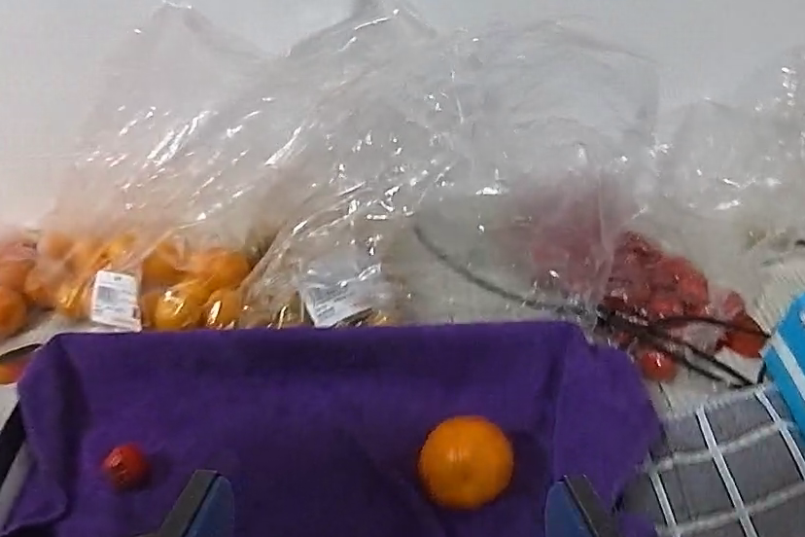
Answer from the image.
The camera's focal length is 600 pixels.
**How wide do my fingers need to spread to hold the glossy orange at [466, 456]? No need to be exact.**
Approximately 43 mm.

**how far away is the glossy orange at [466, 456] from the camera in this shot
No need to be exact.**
Approximately 257 mm.

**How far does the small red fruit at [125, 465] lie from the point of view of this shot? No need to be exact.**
Approximately 283 mm.

